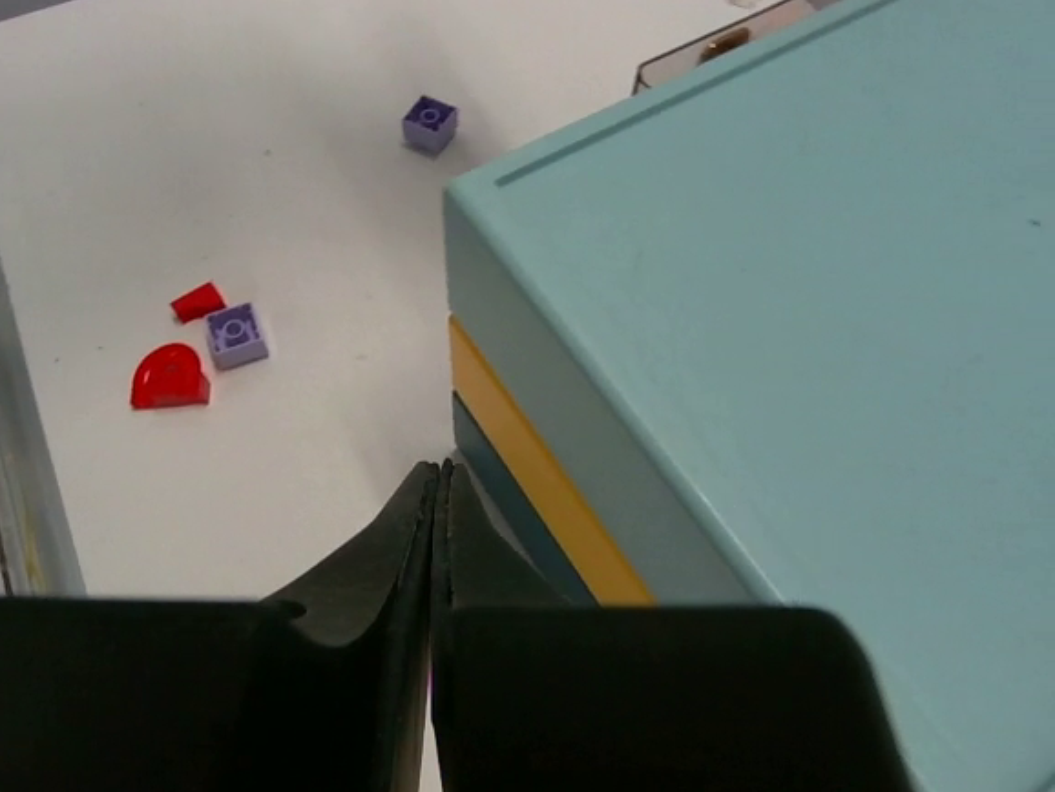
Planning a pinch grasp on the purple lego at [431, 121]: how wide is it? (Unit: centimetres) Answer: Around 3.9 centimetres across.
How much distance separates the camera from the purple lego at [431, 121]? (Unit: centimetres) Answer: Maybe 54.0 centimetres.
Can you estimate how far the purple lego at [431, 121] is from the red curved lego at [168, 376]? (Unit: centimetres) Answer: Best guess: 26.9 centimetres.
